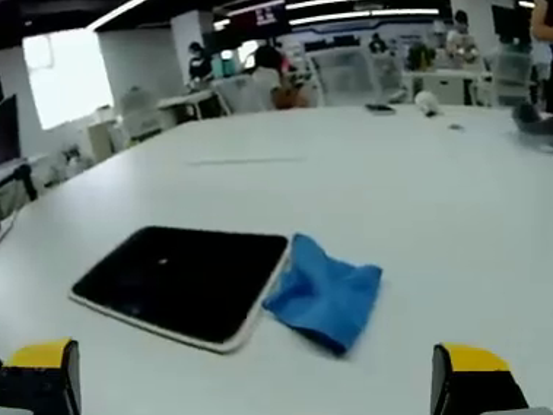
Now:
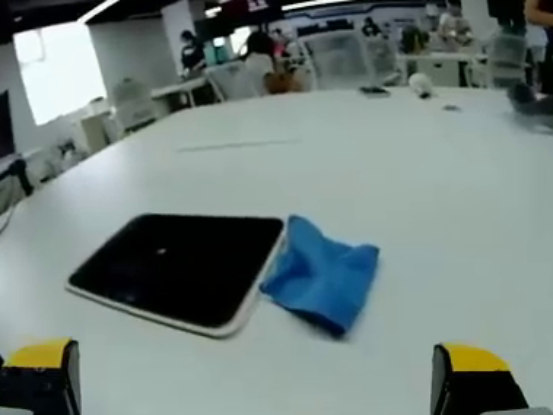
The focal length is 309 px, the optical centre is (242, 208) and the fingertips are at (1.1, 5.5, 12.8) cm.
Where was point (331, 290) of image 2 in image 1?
[334, 309]
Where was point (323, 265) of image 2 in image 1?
[327, 285]
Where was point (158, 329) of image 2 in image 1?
[161, 342]
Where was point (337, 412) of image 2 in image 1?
out of view
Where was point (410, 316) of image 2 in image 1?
[411, 335]
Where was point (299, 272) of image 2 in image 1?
[303, 291]
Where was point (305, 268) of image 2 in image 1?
[309, 287]
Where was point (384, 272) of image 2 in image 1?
[387, 292]
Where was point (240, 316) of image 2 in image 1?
[243, 332]
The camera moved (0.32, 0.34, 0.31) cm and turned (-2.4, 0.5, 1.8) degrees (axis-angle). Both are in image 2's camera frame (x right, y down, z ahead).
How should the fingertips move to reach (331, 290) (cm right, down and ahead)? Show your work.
Match in image 1: (334, 309)
Lens distortion: small
Without the rotation = (334, 309) rotated by (2.4, -0.5, -1.8) degrees = (333, 292)
Disparity in x = 333 - 331 = 2 px, too small to triangulate
Depth by eye ≈ 20.6 cm
Right of the camera ≈ 6.3 cm
Down from the camera ≈ 5.7 cm
From the fingertips = (right, down, depth) - fingertips = (6.3, 5.7, 20.6) - (1.1, 5.5, 12.8) = (5.2, 0.2, 7.8) cm
Would the fingertips close on that exact spot? no
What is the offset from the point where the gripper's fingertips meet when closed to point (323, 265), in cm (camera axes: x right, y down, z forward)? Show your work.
Match in image 1: (327, 285)
Lens distortion: small
Without the rotation = (327, 285) rotated by (2.4, -0.5, -1.8) degrees = (325, 269)
Disparity in y = 269 - 265 = 4 px, too small to triangulate
Depth by eye ≈ 22.9 cm
Right of the camera ≈ 6.3 cm
Down from the camera ≈ 4.4 cm
From the fingertips = (right, down, depth) - fingertips = (6.3, 4.4, 22.9) - (1.1, 5.5, 12.8) = (5.2, -1.1, 10.1) cm
Would the fingertips close on that exact spot? no
